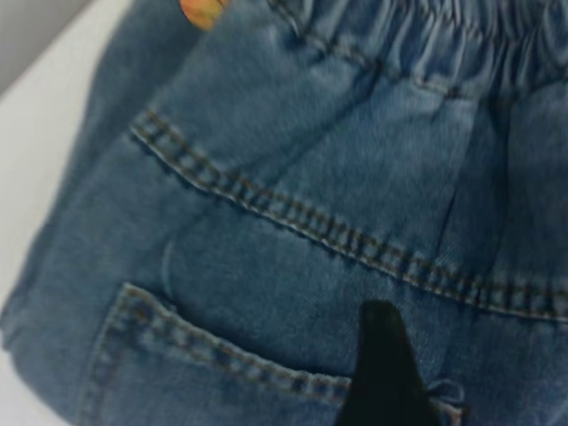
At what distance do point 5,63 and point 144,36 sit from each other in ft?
0.230

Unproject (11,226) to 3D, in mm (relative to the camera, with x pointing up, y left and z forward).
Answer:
(-3, 126, 248)

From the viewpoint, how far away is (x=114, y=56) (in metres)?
0.255

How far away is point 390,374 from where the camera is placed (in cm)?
9.4

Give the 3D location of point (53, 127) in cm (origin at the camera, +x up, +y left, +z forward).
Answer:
(4.3, 10.9, 25.2)

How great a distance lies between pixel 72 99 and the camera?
0.832ft

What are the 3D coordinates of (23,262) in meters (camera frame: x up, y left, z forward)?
(-0.019, 0.120, 0.246)

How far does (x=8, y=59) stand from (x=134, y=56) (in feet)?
0.212

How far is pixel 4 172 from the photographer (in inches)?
9.94

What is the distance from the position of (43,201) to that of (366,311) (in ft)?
0.600

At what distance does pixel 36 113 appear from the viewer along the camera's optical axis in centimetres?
25.5

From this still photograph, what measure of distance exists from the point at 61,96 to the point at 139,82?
0.038m

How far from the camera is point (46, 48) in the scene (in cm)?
26.1

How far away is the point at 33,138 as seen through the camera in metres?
0.253

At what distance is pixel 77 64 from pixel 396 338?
0.214m

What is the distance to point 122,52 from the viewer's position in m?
0.254

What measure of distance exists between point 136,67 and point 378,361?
0.654 ft

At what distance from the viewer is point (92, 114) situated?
0.829 feet
